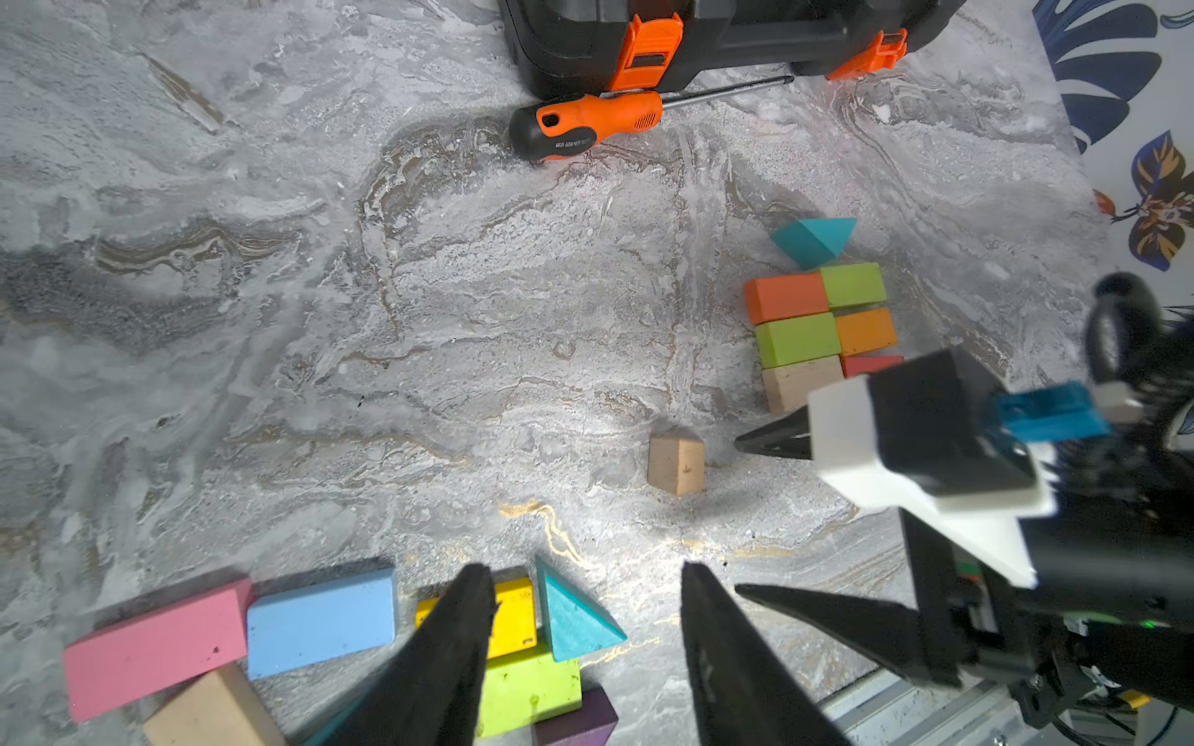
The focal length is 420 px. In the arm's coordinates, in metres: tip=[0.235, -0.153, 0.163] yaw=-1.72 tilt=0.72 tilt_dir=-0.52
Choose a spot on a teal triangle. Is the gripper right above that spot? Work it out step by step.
Teal triangle: pixel (582, 630)
Where the gripper would land: (509, 499)
Offset right in the picture ≈ 0.036 m
Offset up in the picture ≈ -0.058 m
Picture right, in the arm's axes = (cos(yaw), sin(yaw)) = (cos(-1.72), sin(-1.72)) = (-0.149, -0.989)
Picture up, in the arm's axes = (-sin(yaw), cos(yaw)) = (0.989, -0.149)
Move = offset right × picture right + offset up × picture up = 0.036 × (-0.149, -0.989) + (-0.058) × (0.989, -0.149) = (-0.063, -0.027) m
Target = tip + move = (0.235, -0.153) + (-0.063, -0.027) = (0.172, -0.180) m
Distance to move = √((-0.063)² + (-0.027)²) = 0.069 m
Lined up (within 0.02 m)? 0.069 ≥ 0.02, so no
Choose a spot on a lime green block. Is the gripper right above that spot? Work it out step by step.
Lime green block: pixel (793, 340)
Where the gripper would land: (509, 499)
Offset right in the picture ≈ 0.195 m
Offset up in the picture ≈ 0.096 m
Picture right, in the arm's axes = (cos(yaw), sin(yaw)) = (cos(-1.72), sin(-1.72)) = (-0.149, -0.989)
Picture up, in the arm's axes = (-sin(yaw), cos(yaw)) = (0.989, -0.149)
Move = offset right × picture right + offset up × picture up = 0.195 × (-0.149, -0.989) + 0.096 × (0.989, -0.149) = (0.066, -0.207) m
Target = tip + move = (0.235, -0.153) + (0.066, -0.207) = (0.301, -0.360) m
Distance to move = √(0.066² + (-0.207)²) = 0.217 m
Lined up (within 0.02 m)? 0.217 ≥ 0.02, so no
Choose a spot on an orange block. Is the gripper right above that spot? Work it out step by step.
Orange block: pixel (790, 296)
Where the gripper would land: (509, 499)
Offset right in the picture ≈ 0.194 m
Offset up in the picture ≈ 0.126 m
Picture right, in the arm's axes = (cos(yaw), sin(yaw)) = (cos(-1.72), sin(-1.72)) = (-0.149, -0.989)
Picture up, in the arm's axes = (-sin(yaw), cos(yaw)) = (0.989, -0.149)
Move = offset right × picture right + offset up × picture up = 0.194 × (-0.149, -0.989) + 0.126 × (0.989, -0.149) = (0.096, -0.211) m
Target = tip + move = (0.235, -0.153) + (0.096, -0.211) = (0.331, -0.364) m
Distance to move = √(0.096² + (-0.211)²) = 0.232 m
Lined up (within 0.02 m)? 0.232 ≥ 0.02, so no
